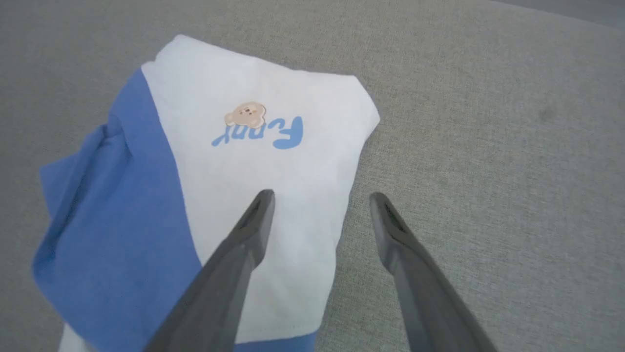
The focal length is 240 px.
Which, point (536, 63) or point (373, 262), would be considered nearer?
point (373, 262)

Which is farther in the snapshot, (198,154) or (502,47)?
(502,47)

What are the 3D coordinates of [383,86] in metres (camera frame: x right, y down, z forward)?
(0.060, -0.073, 0.200)

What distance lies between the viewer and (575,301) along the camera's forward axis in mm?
138

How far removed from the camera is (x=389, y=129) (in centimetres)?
18.7

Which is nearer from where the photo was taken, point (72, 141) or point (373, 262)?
point (373, 262)

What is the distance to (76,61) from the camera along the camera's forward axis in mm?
227

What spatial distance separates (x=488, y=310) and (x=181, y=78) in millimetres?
265

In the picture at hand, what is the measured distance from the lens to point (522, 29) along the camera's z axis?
0.213m

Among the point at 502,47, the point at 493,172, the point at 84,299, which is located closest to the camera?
the point at 84,299

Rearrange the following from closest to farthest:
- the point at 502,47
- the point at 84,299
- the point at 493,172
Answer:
the point at 84,299, the point at 493,172, the point at 502,47

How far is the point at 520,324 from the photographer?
0.456 ft

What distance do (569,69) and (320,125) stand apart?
22.6 centimetres

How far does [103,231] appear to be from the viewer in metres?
0.150

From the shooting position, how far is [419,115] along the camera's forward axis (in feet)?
0.619

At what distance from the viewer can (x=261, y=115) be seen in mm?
169

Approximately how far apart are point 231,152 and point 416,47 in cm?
18.5

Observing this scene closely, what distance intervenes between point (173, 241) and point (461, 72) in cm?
25.1

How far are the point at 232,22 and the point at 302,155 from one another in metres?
0.174

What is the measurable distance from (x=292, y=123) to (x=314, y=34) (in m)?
0.114

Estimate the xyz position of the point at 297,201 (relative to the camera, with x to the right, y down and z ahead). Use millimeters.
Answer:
(-9, 16, 142)

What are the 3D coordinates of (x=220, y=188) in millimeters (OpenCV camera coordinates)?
(-57, 9, 151)

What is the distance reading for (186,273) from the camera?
0.437 ft
